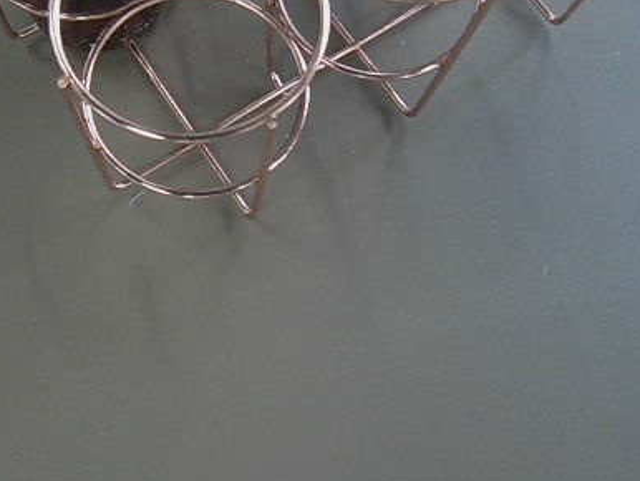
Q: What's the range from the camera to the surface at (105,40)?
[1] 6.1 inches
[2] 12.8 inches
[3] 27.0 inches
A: [2] 12.8 inches
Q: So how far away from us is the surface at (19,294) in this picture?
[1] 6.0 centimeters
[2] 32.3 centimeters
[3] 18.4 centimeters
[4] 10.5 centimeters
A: [2] 32.3 centimeters
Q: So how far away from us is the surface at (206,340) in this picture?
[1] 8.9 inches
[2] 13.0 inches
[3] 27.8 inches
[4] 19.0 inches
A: [2] 13.0 inches
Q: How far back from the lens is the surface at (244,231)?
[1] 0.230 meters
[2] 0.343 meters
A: [2] 0.343 meters
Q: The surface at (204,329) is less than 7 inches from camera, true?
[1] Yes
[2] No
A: [2] No
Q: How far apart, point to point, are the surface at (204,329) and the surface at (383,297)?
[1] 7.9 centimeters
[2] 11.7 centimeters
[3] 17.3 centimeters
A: [1] 7.9 centimeters
